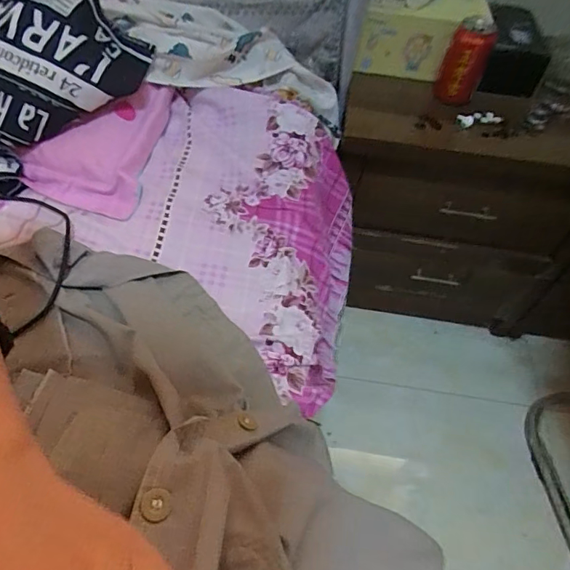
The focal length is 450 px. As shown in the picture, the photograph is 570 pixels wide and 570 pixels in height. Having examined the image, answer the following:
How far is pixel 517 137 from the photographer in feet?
2.289

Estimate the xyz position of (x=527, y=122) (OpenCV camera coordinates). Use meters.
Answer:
(0.380, -0.255, 0.704)

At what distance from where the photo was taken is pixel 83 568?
17.0cm

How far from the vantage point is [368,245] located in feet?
2.794

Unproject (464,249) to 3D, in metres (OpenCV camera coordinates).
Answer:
(0.329, -0.065, 0.824)

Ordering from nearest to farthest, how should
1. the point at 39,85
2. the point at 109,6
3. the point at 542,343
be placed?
the point at 39,85
the point at 109,6
the point at 542,343

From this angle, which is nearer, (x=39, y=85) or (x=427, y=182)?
(x=39, y=85)

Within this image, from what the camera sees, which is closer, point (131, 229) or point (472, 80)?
point (131, 229)

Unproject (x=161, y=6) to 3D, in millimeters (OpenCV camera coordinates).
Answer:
(-189, -427, 688)

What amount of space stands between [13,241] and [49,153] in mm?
130

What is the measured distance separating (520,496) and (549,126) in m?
0.643

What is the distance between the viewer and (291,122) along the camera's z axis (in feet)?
2.086

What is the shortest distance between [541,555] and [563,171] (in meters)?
0.637

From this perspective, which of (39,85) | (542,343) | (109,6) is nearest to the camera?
(39,85)

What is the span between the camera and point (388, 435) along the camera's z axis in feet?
2.943

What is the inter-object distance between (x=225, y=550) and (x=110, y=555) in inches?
3.93

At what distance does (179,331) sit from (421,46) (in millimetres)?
601

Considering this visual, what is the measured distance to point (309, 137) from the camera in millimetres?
635

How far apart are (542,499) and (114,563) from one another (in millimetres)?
869

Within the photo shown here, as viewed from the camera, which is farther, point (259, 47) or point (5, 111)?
point (259, 47)

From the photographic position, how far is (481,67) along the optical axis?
692 mm

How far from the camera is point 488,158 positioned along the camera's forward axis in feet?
2.176

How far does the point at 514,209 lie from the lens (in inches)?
29.03
